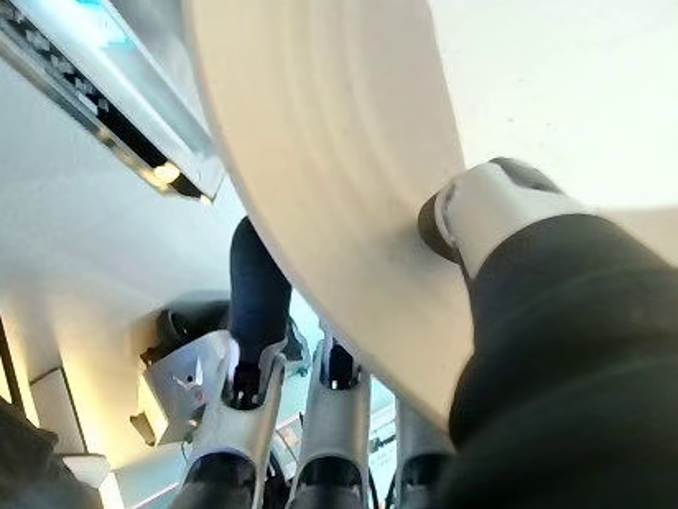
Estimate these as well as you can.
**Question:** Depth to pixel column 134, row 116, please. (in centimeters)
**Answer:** 31.8

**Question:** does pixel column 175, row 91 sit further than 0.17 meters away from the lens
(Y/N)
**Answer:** Y

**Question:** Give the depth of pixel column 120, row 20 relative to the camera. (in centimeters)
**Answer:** 25.6

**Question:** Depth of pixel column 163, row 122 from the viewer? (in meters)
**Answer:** 0.330

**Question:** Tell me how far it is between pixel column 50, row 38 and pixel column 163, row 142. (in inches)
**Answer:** 3.6

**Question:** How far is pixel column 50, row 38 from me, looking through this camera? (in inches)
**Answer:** 10.3

